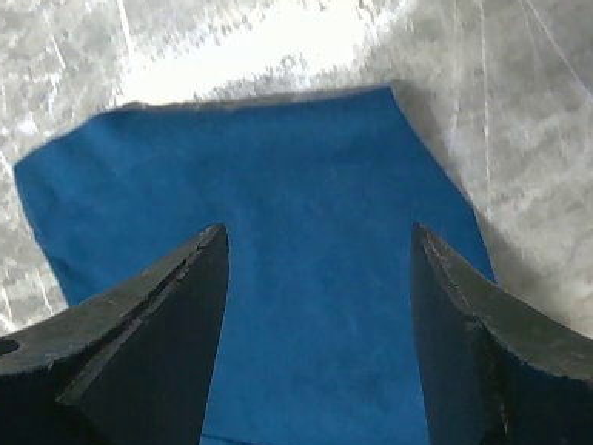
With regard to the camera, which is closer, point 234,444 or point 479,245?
point 479,245

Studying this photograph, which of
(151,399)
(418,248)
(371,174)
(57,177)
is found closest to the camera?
(151,399)

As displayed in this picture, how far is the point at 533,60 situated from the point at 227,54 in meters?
0.100

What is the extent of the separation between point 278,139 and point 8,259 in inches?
5.92

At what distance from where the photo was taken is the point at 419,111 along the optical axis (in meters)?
0.191

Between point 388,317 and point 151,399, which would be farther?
point 388,317

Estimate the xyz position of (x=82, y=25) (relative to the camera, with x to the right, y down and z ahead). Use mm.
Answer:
(-78, -72, 219)

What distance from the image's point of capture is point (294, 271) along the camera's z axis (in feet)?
0.749

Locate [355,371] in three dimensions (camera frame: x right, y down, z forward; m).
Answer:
(0.023, 0.057, 0.238)

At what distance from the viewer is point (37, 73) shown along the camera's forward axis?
234mm

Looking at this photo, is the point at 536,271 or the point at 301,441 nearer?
the point at 536,271

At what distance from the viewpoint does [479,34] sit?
17.5cm

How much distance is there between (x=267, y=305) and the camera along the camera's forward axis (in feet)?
0.785

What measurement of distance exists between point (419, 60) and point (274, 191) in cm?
6.8

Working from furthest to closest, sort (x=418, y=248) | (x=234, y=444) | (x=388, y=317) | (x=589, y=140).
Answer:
(x=234, y=444), (x=388, y=317), (x=589, y=140), (x=418, y=248)

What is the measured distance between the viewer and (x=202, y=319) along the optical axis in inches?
4.99

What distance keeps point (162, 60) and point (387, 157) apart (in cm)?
8.7

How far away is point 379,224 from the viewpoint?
208 mm

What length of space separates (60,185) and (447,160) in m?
0.151

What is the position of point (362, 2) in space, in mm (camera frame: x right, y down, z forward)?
(21, -69, 183)

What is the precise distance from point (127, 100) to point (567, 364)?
7.61 inches

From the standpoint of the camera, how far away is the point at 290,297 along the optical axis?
0.768ft

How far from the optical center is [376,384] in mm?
237
